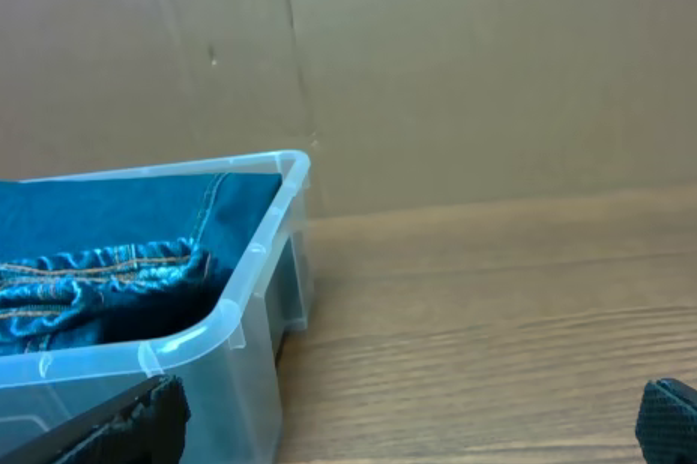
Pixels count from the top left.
### Left or right of the gripper: the bin at (221, 392)?
left

### Along the approach direction, how far must the gripper still advance to reach the bin at (221, 392)?
roughly 110 millimetres

